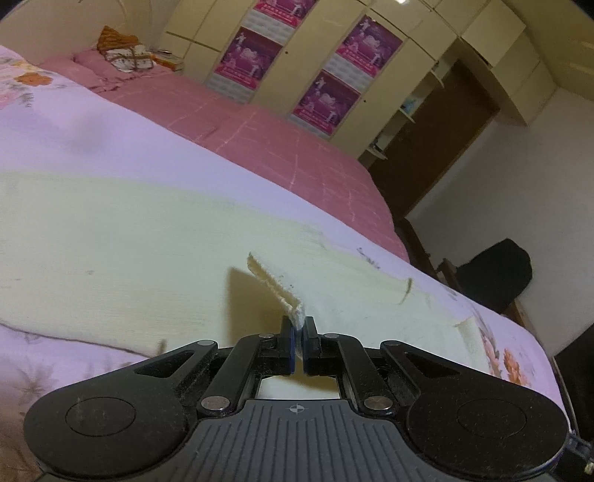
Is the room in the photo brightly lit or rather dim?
Rather dim
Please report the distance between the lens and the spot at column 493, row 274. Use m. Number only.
1.90
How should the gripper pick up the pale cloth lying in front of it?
Pinch the raised fold gently
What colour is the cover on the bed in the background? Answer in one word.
Pink
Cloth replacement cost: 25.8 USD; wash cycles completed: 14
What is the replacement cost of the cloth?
25.8 USD
